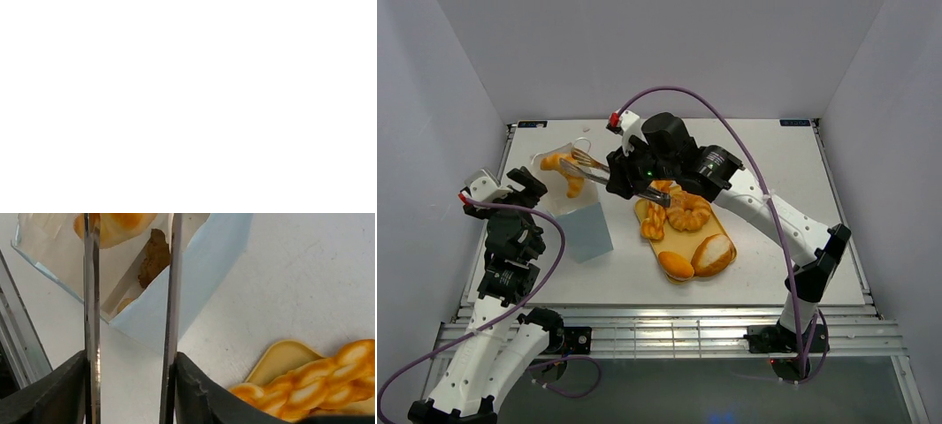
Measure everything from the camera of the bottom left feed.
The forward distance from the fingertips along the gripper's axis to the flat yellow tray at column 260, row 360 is 152 mm.
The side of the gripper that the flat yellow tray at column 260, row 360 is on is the right.
